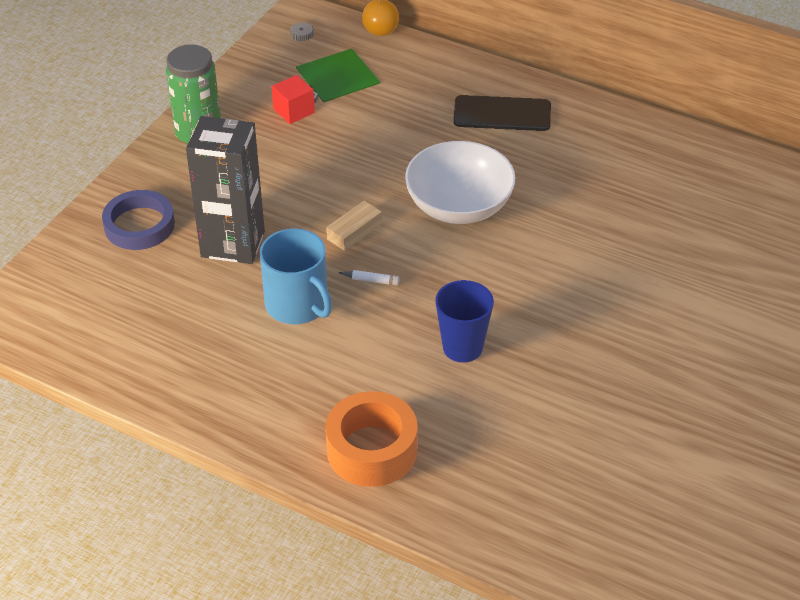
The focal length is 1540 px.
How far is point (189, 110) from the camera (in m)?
2.282
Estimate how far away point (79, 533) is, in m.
2.656
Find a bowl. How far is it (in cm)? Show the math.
Pixel: (460, 181)
Edges: (406, 182), (514, 182)
Size in pixels = 514 - 406 = 108 px
Real size ≈ 15.6 cm
Distance = focal length × real size / size in pixels = 1540 × 15.6 / 108 = 222.4 cm
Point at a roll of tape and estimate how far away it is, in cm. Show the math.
Pixel: (140, 236)
Edges: (103, 225), (173, 214)
Size in pixels = √((173 - 103)² + (225 - 214)²) = 71 px
Real size ≈ 10.0 cm
Distance = focal length × real size / size in pixels = 1540 × 10.0 / 71 = 216.9 cm
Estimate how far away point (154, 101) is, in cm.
348.3
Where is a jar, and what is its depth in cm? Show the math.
Pixel: (191, 88)
Edges: (170, 96), (217, 89)
Size in pixels = √((217 - 170)² + (96 - 89)²) = 48 px
Real size ≈ 6.9 cm
Distance = focal length × real size / size in pixels = 1540 × 6.9 / 48 = 221.4 cm
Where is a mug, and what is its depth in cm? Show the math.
Pixel: (295, 288)
Edges: (289, 229), (300, 323)
Size in pixels = √((300 - 289)² + (323 - 229)²) = 95 px
Real size ≈ 12.8 cm
Distance = focal length × real size / size in pixels = 1540 × 12.8 / 95 = 207.5 cm
